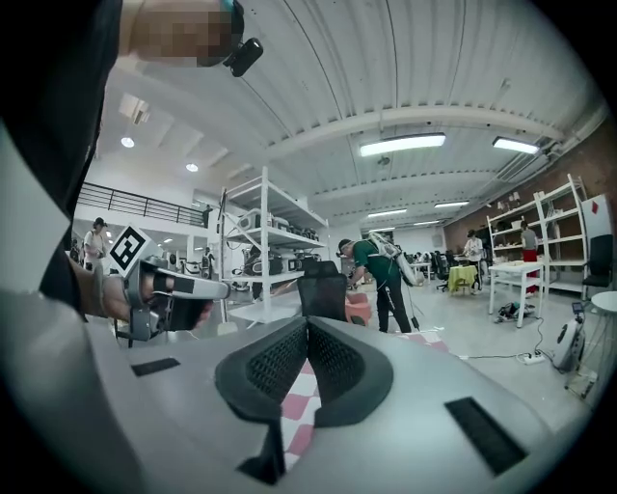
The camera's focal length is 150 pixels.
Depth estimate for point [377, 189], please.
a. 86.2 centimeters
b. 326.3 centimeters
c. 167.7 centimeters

b

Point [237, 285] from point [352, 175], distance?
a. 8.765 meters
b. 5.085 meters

b

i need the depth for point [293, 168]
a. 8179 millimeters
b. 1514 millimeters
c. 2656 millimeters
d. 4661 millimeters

c

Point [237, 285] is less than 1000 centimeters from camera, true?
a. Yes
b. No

a

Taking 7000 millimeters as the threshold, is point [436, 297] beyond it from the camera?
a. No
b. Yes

a

